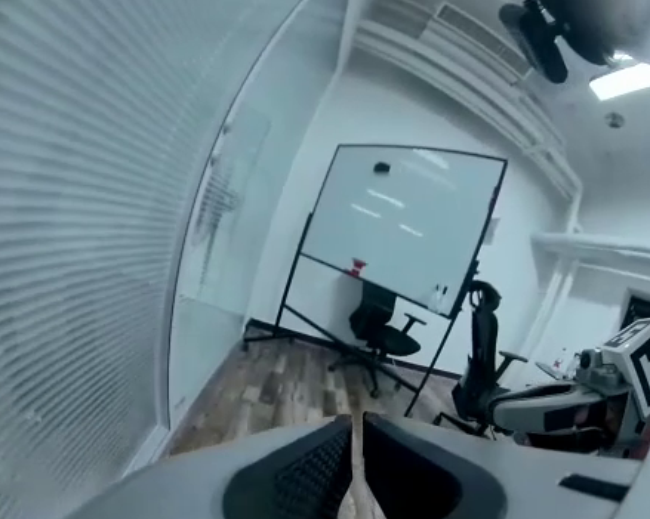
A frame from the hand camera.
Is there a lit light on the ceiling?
Yes, a bright rectangular light is on at the upper right.
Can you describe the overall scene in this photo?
The photo shows an indoor office-like room with pale walls, seen at a tilt through a wide-angle lens. A board on a dark-framed stand is near the back wall with office chairs close by, and a ribbed translucent panel fills the left side. Part of a robotic machine is visible on the right, and dark gripper fingers show at the bottom.
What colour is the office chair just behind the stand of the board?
The chair is black.
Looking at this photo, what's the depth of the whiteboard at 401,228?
Roughly 1.26 meters from the viewpoint.
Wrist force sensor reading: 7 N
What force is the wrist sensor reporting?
The wrist force sensor reports 7 N.
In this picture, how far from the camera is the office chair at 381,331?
Depth: 1.68 meters.
